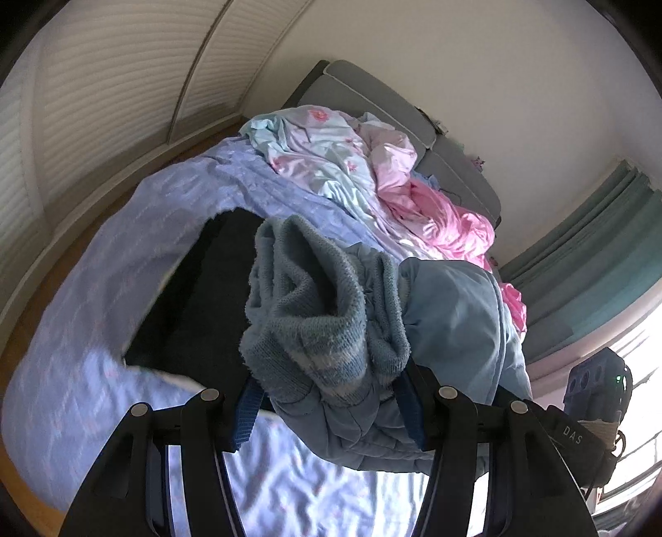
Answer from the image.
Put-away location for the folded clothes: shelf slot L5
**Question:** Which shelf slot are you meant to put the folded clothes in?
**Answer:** Slot L5

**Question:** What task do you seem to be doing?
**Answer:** Picking up or tidying clothes on a bed.

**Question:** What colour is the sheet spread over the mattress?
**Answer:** Light bluish purple

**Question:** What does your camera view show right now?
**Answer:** A black gripper is holding a bundle of soft fabric above a bed in a bedroom with a curtained window.

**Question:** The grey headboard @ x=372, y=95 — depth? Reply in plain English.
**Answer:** The camera is separated from the grey headboard @ x=372, y=95 by 130.6 centimetres.

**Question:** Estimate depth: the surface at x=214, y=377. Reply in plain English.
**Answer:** The surface at x=214, y=377 sits 24.8 centimetres from the camera.

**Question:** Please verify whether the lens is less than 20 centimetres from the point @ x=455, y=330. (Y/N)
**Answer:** Y

